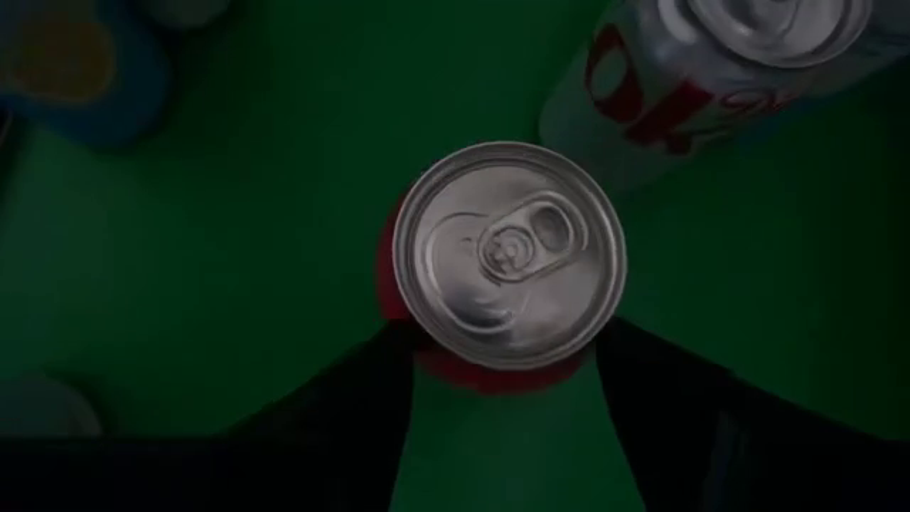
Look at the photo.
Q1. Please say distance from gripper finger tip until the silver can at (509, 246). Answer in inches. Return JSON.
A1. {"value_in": 1.0}

